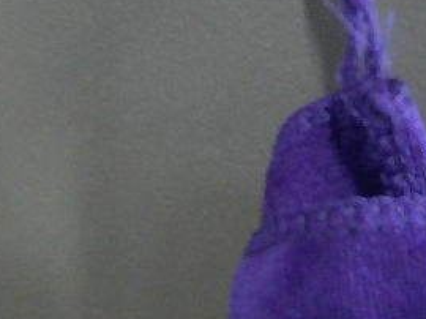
what is distance of the spot at x=81, y=157 to the camera
A rough figure will do. Write numbers in words.
=> One hundred fifty-eight millimetres.
Camera distance of the spot at x=232, y=259? A rough figure will do. Write numbers in words.
=> One hundred fifty-five millimetres.
Using depth, how far is the spot at x=243, y=65 from the spot at x=64, y=226? A rough figure will do. Write numbers in words.
=> Fifty-one millimetres.
From this vantage point, how far off is the spot at x=243, y=65? A rough figure will do. Write numbers in words.
=> One hundred fifty-two millimetres.
Tell me how far it is between the spot at x=232, y=259 and the spot at x=81, y=157. A rough figure will do. Write numbers in words.
=> Thirty-nine millimetres.
From where this photo was taken, how far away is the spot at x=186, y=113? A rough figure will do. Write numbers in words.
=> One hundred fifty-four millimetres.
